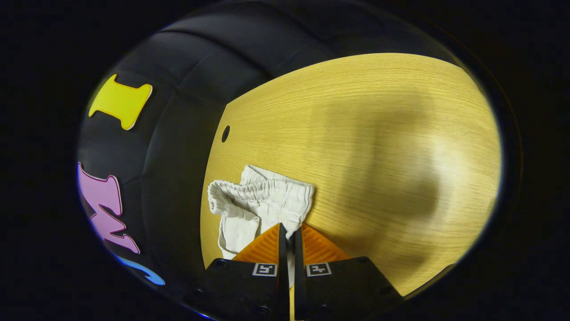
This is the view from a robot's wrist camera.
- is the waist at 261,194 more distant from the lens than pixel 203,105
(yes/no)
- no
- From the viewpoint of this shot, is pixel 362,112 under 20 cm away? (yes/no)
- yes
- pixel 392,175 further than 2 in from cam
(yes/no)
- yes
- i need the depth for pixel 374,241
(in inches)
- 3.3 in
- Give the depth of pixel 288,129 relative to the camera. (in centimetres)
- 18.4 cm
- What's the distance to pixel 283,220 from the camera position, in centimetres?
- 13.9 cm
